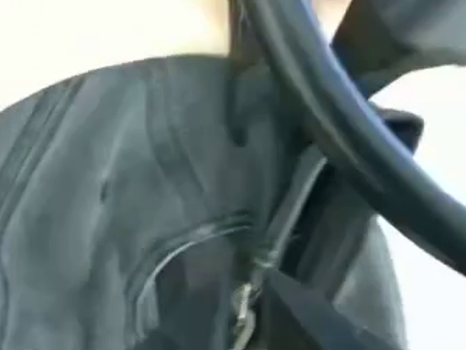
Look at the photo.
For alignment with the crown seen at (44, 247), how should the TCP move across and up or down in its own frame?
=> left by 80 mm; down by 20 mm
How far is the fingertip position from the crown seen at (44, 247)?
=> 112 mm
